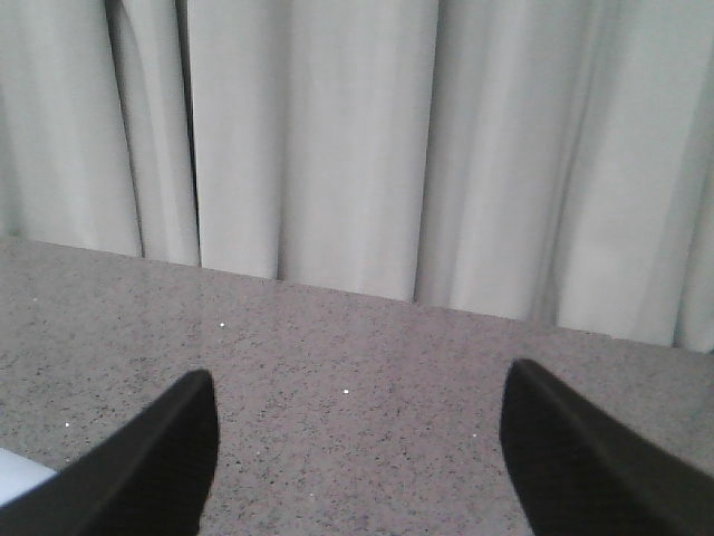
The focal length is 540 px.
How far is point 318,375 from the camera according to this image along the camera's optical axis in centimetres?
51.7

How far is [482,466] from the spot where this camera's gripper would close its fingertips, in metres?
0.358

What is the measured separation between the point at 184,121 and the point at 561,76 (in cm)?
40.8

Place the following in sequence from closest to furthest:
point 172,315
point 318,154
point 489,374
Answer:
1. point 489,374
2. point 172,315
3. point 318,154

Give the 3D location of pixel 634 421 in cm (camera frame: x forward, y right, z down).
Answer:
(49.9, 24.7, 14.9)

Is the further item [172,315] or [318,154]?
[318,154]

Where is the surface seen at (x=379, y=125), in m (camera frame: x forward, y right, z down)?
(0.581, 0.020, -0.139)

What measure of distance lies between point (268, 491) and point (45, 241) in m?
0.512

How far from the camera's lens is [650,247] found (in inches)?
22.92

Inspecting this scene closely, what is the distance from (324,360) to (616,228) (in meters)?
0.340

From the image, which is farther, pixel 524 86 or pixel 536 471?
pixel 524 86

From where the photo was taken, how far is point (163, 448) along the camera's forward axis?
0.279 ft

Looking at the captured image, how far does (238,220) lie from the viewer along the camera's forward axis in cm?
65.3

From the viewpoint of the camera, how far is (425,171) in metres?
0.611

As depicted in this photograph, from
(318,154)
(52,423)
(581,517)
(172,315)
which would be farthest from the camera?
(318,154)

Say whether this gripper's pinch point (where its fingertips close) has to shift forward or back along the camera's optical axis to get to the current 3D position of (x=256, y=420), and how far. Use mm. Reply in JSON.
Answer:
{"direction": "forward", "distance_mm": 342}

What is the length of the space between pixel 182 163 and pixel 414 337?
1.097 ft

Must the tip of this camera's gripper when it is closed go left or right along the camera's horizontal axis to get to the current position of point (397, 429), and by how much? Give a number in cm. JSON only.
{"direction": "right", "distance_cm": 3.0}

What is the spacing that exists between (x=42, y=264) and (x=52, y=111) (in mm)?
181

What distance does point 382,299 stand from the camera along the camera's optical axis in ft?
2.144

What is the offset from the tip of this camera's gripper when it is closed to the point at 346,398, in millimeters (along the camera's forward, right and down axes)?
(376, -14, 96)

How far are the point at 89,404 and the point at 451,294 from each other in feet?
1.304

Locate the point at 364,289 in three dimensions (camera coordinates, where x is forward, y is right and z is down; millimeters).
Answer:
(664, 4, 41)

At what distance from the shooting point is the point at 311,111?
616 mm

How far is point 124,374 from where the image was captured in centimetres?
49.7

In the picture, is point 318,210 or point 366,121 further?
point 318,210

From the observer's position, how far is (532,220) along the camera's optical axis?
60.2 centimetres
